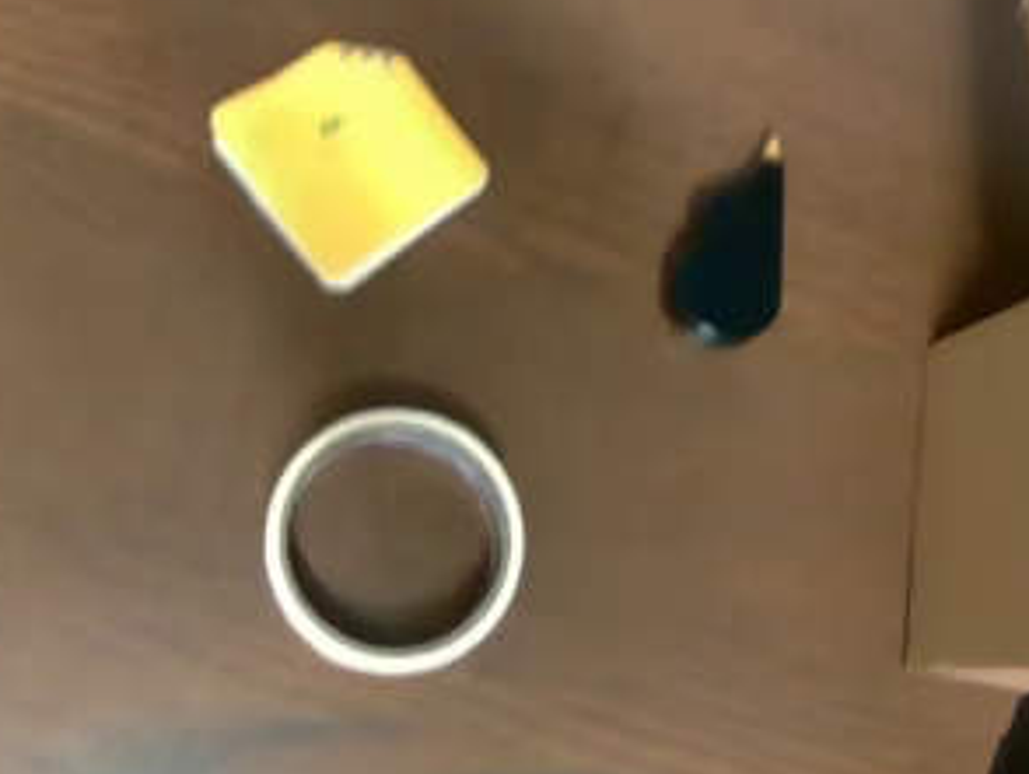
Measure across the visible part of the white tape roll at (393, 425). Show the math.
Real size ≈ 9.0 cm
Edges: (264, 541), (523, 541)
Size in the image = 523 − 264 = 259 px
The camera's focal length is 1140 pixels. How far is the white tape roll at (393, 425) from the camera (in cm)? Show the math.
Distance from the camera = focal length × real size / size in the image = 1140 × 9.0 / 259 = 39.6 cm
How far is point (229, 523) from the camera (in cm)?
41.2
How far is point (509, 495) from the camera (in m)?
0.41
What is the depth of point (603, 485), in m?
0.44
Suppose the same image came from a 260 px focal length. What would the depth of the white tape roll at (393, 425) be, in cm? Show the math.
Distance from the camera = focal length × real size / size in the image = 260 × 9.0 / 259 = 9.0 cm
